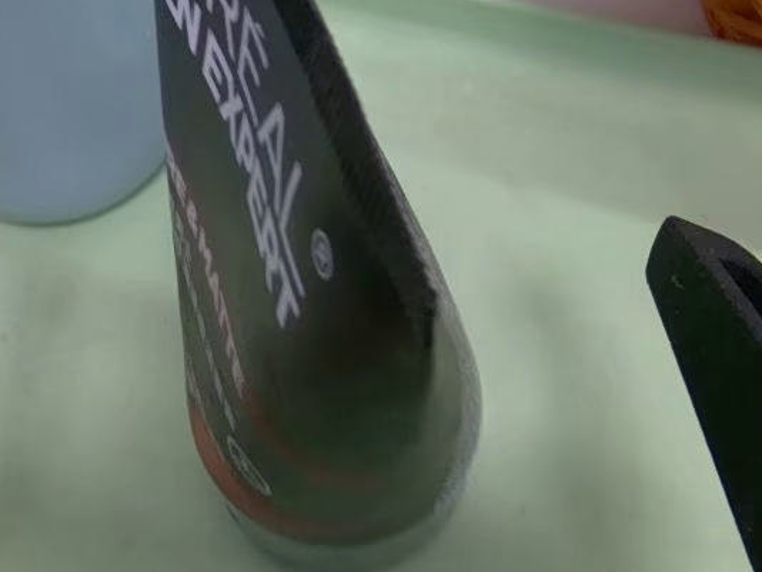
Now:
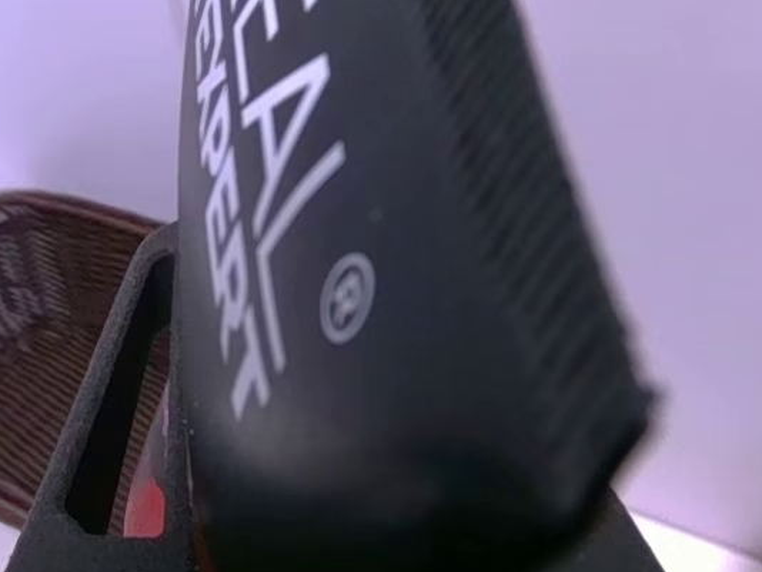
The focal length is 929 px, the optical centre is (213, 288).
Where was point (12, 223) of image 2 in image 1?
out of view
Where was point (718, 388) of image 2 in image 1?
out of view
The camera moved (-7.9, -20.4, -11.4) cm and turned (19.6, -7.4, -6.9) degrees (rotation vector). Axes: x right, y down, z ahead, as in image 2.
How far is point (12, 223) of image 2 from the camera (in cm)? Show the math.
Match in image 1: out of view, so can't triangulate
Depth by eye ≈ 61.0 cm
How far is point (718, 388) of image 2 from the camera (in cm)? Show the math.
Match in image 1: out of view, so can't triangulate
Depth by eye ≈ 39.8 cm
